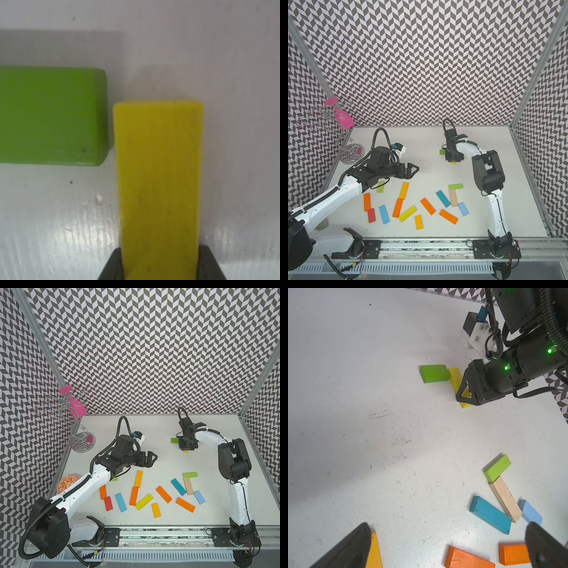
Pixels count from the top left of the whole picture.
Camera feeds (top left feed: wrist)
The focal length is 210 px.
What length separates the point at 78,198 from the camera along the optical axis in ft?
0.295

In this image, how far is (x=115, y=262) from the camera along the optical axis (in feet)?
0.274

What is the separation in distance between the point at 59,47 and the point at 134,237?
2.72 inches

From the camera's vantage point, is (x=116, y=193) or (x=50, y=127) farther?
(x=116, y=193)

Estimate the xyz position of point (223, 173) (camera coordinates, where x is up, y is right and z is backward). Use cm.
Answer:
(-1.2, 3.3, -8.6)

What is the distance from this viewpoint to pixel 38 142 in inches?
2.75

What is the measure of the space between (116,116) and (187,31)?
3.8 centimetres

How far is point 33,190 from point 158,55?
0.234 ft

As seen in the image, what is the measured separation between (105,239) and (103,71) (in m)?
0.066

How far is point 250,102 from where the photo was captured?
80 millimetres

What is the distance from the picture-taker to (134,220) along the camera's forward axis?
77 millimetres

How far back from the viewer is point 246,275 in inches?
3.83

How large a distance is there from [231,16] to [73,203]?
0.295 feet

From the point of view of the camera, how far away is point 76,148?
70 millimetres

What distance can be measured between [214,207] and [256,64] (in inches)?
2.13

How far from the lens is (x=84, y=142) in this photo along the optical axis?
0.070m

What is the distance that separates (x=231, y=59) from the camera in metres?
0.076

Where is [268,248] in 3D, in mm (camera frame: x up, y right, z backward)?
(-44, 56, -94)

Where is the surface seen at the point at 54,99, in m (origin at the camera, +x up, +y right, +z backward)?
(0.012, -0.027, -0.067)
